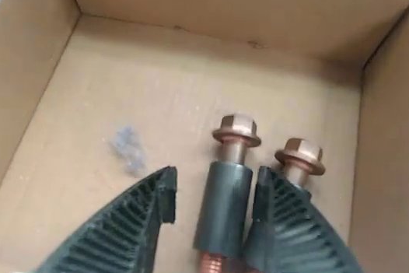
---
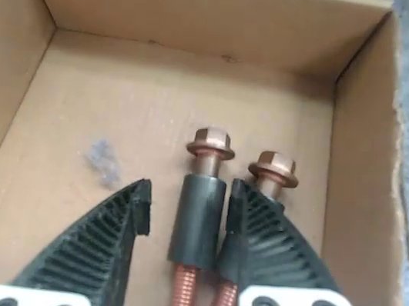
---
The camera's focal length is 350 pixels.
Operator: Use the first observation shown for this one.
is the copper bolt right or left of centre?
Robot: right
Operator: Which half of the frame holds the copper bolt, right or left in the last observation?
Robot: right
